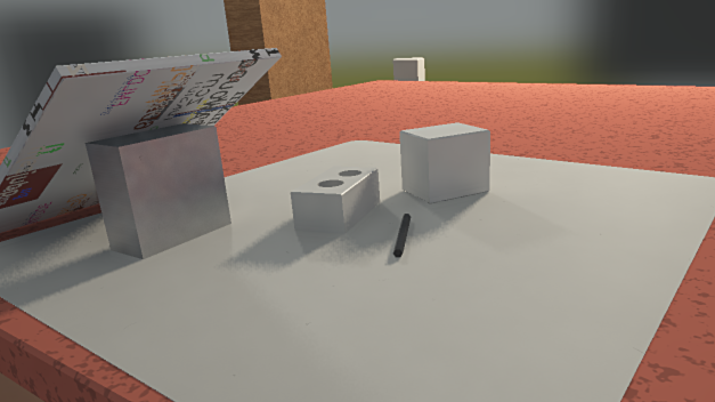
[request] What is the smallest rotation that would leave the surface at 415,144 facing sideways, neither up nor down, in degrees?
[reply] 0
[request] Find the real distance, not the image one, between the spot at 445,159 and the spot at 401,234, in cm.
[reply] 8.9
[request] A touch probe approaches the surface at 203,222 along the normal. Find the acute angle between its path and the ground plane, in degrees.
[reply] 0
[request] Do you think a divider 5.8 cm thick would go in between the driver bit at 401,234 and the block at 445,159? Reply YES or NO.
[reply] NO
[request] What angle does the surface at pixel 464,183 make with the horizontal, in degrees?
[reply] 90
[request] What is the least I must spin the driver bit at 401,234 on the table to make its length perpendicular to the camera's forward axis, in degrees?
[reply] 80
